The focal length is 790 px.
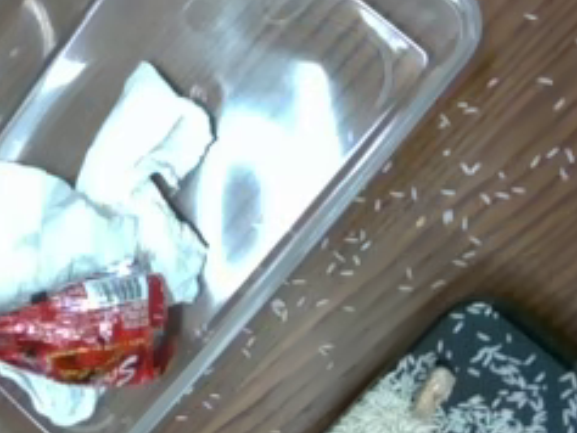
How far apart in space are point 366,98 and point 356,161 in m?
0.032

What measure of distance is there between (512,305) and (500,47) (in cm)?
12.2

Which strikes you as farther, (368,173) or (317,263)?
(317,263)

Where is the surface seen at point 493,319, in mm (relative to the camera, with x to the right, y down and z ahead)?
(93, 49, 402)

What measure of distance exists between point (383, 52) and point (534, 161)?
0.087 meters

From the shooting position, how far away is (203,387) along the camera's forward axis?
16.78 inches

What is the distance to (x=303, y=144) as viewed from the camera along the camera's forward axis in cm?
41.3

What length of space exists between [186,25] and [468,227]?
0.175 m

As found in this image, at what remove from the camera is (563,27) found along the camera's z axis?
39.7 centimetres

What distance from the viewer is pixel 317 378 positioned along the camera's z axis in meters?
0.418

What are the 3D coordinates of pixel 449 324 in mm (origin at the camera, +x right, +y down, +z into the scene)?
(74, 52, 404)

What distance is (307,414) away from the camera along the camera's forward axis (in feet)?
1.377

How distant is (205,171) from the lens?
0.418m

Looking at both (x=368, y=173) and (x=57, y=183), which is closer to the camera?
(x=368, y=173)

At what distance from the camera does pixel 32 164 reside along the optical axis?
42.9 cm

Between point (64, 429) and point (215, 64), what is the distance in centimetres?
22.1

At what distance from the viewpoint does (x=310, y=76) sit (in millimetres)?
411

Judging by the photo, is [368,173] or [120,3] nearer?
[368,173]

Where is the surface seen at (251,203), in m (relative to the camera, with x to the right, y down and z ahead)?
(-0.020, -0.007, 0.417)

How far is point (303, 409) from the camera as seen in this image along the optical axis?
42.0 cm

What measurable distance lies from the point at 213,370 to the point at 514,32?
22.4 centimetres
